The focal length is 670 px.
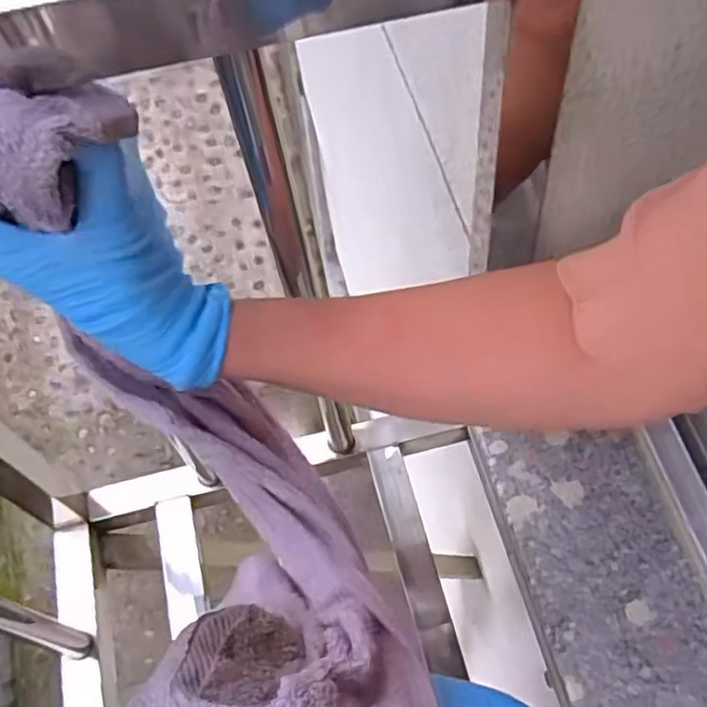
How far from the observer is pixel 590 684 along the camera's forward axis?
440 millimetres

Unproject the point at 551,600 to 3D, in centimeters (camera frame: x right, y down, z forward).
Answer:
(15.0, 18.8, 47.6)

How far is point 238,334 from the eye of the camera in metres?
0.372

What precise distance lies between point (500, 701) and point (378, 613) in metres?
0.065

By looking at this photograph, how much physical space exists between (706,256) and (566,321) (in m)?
0.071

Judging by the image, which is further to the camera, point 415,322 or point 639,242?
point 415,322

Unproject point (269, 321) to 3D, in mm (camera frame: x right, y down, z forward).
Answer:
(-45, -13, 379)

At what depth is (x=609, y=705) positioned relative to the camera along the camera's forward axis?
16.92 inches

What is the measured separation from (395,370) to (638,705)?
0.299 meters

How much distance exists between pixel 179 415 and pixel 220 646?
0.152m

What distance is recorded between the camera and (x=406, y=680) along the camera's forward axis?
9.64 inches

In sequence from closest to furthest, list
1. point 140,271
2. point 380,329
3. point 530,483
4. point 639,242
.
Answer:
point 639,242 → point 140,271 → point 380,329 → point 530,483

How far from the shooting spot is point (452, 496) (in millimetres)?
1019

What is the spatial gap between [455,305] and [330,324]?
69 millimetres

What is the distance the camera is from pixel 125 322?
1.129ft

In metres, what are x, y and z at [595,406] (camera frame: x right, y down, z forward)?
(0.123, 0.029, 0.334)

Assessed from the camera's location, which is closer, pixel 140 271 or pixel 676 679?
pixel 140 271

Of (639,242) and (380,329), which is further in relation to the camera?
(380,329)

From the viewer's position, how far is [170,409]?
37.7cm

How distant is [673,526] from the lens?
0.489 metres

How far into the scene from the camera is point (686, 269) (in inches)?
11.46

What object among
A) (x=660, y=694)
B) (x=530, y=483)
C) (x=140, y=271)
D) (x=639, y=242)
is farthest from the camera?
(x=530, y=483)

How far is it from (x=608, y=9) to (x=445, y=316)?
15.0cm
